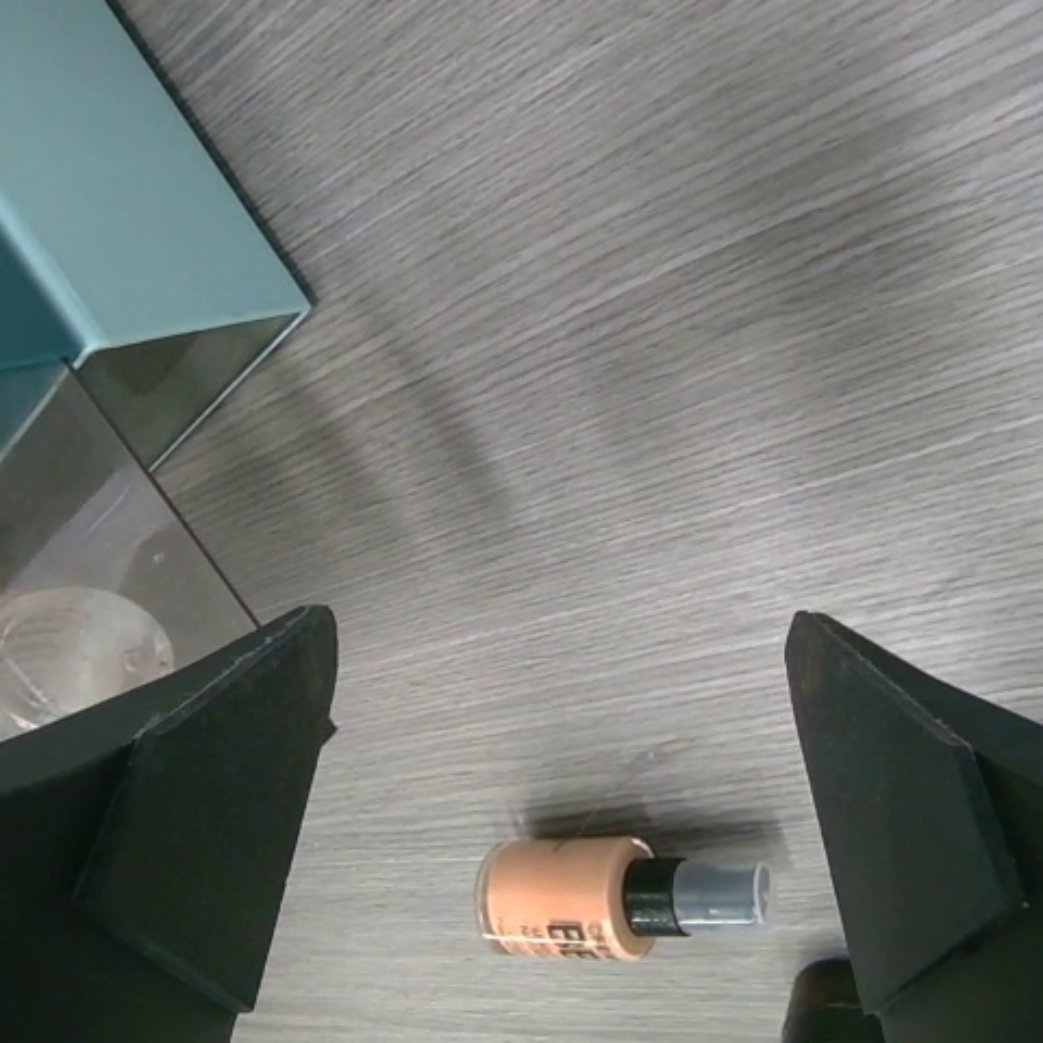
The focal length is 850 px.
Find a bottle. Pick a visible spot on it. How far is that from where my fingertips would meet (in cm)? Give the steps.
Where the fingertips would meet: pixel (556, 623), depth ≈ 14.9 cm
Bottle: pixel (592, 900), depth ≈ 25.8 cm
Ahead = object depth − fingertip depth = 25.8 − 14.9 = 10.9 cm
Right of the fingertips ≈ 0.9 cm
Down from the fingertips ≈ 9.8 cm
Total distance = √(ahead² + right² + down²) = √(10.9² + 0.9² + 9.8²) = 14.7 cm
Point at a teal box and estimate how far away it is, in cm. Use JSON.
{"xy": [59, 222], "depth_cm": 20.1}
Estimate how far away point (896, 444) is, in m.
0.208
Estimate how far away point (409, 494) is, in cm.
27.4
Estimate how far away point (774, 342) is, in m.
0.212
